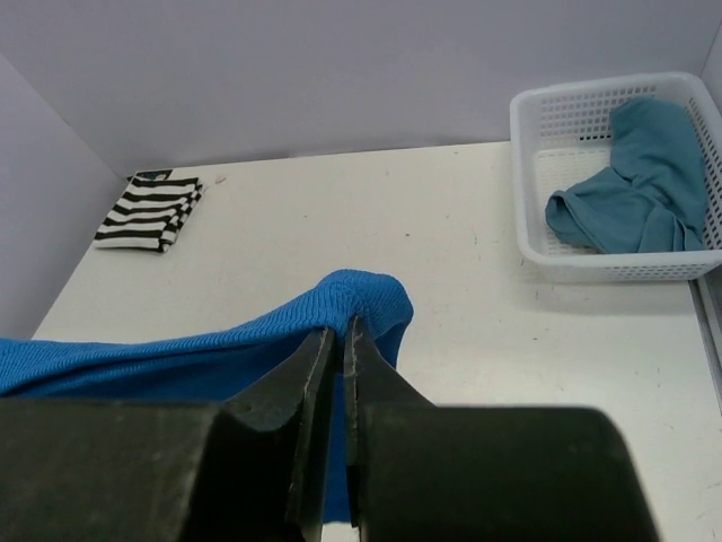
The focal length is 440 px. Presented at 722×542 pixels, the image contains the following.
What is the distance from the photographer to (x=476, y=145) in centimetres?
82.3

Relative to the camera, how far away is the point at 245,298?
760 millimetres

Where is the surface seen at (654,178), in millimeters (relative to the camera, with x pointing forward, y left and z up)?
(619, -415, 140)

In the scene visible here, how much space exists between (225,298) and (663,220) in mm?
677

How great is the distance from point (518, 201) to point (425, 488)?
0.612 m

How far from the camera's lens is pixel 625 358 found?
0.541 meters

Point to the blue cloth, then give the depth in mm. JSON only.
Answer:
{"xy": [361, 295], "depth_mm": 152}

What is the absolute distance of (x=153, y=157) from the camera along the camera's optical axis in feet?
3.405

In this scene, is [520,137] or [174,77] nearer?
[520,137]

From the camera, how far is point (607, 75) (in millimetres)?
689

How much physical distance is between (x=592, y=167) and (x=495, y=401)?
1.409ft

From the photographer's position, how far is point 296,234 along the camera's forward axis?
81.5 centimetres

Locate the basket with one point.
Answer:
(542, 253)

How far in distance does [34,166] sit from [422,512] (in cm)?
113.9

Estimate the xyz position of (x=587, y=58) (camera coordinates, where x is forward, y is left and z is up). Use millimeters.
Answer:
(673, -348, 338)

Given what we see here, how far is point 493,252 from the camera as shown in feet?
2.232

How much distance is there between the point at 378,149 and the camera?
901 millimetres

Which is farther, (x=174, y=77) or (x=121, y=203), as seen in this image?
(x=121, y=203)

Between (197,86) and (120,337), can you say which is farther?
(197,86)
